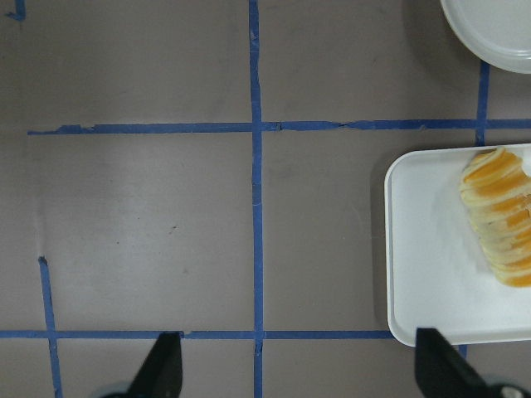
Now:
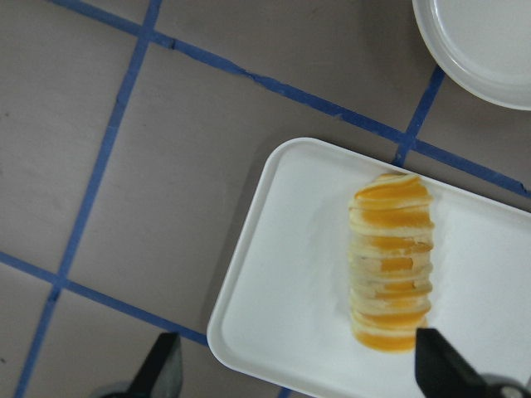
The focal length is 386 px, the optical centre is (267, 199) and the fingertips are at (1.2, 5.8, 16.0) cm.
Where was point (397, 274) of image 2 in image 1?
[522, 224]
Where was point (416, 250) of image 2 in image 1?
[528, 202]
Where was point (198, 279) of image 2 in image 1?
[363, 290]
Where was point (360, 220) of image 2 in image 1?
[476, 196]
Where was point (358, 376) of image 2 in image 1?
[514, 312]
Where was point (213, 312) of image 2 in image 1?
[387, 309]
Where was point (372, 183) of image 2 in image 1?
[474, 167]
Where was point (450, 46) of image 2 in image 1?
[487, 44]
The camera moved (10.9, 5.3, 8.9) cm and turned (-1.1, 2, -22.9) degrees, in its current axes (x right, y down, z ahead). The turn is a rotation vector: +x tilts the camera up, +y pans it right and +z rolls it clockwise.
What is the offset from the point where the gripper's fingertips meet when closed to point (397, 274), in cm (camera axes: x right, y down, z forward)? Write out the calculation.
In image 1: (522, 224)
Lens distortion: small
With the camera's turn undone = (522, 224) rotated by (1.1, -2, 22.9) degrees = (475, 309)
Shift in x = 475 − 397 = 78 px
Pixels from centre = 475 − 267 = 208 px
Depth = (focal length × move right − pixels from centre × move ahead) ÷ shift = (386 × 10.9 − 208 × 8.9) ÷ 78 = (4207.4 − 1851.2) ÷ 78 = 2356.2 ÷ 78 = 30.2 cm
Right of the camera = (x − centre x) × depth ÷ focal length = (397 − 267) × 30.2 ÷ 386 = 10.2 cm
Down from the camera = (y − centre y) × depth ÷ focal length = (274 − 199) × 30.2 ÷ 386 = 5.9 cm
Offset = (right, down, depth) − fingertips = (10.2, 5.9, 30.2) − (1.2, 5.8, 16.0) = (9.0, 0.1, 14.2) cm
Between the fingers? no
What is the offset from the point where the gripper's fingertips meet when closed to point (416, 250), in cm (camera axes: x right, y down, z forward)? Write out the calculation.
In image 1: (528, 202)
Lens distortion: small
With the camera's turn undone = (528, 202) rotated by (1.1, -2, 22.9) degrees = (489, 291)
Shift in x = 489 − 416 = 73 px
Pixels from centre = 489 − 267 = 222 px
Depth = (focal length × move right − pixels from centre × move ahead) ÷ shift = (386 × 10.9 − 222 × 8.9) ÷ 73 = (4207.4 − 1975.8) ÷ 73 = 2231.6 ÷ 73 = 30.6 cm
Right of the camera = (x − centre x) × depth ÷ focal length = (416 − 267) × 30.6 ÷ 386 = 11.8 cm
Down from the camera = (y − centre y) × depth ÷ focal length = (250 − 199) × 30.6 ÷ 386 = 4.0 cm
Offset = (right, down, depth) − fingertips = (11.8, 4.0, 30.6) − (1.2, 5.8, 16.0) = (10.6, -1.8, 14.6) cm
Between the fingers? no
